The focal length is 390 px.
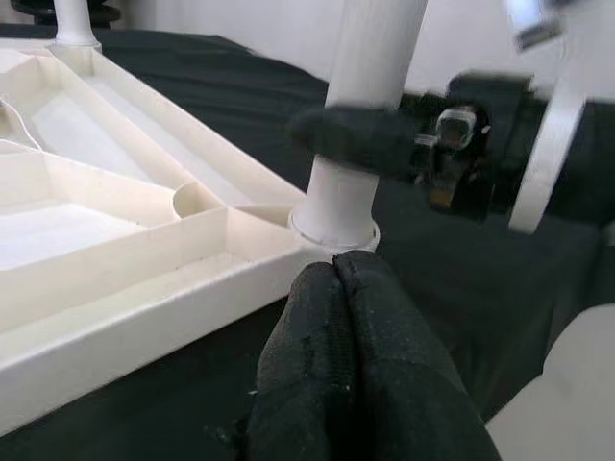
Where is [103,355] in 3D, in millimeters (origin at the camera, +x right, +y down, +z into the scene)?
(-77, 48, 144)

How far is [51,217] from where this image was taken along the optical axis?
0.792 feet

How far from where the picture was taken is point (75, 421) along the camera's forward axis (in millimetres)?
145

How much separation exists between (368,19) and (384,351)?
0.468ft

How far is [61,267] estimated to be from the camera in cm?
17.3

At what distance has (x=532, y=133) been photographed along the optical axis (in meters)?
0.145

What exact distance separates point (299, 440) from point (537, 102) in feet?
0.480

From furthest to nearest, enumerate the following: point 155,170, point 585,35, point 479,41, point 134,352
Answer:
point 479,41, point 155,170, point 134,352, point 585,35

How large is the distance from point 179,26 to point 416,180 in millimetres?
946

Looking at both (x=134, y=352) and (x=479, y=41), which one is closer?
(x=134, y=352)

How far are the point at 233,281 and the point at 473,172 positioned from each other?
0.112 meters

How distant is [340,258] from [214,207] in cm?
15.5

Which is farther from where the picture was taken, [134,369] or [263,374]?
[134,369]

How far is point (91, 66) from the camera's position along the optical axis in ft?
1.580

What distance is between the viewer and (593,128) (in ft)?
0.462

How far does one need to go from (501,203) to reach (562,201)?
0.022 m

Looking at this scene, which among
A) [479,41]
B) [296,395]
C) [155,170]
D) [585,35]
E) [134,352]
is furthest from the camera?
[479,41]

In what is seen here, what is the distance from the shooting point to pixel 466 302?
0.250 m

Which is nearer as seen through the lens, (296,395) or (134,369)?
(296,395)

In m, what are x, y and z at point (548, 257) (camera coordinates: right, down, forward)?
(0.192, 0.024, 0.315)

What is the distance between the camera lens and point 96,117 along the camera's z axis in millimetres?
372

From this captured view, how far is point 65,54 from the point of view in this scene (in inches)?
18.23

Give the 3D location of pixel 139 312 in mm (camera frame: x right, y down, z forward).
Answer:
(-64, 32, 147)
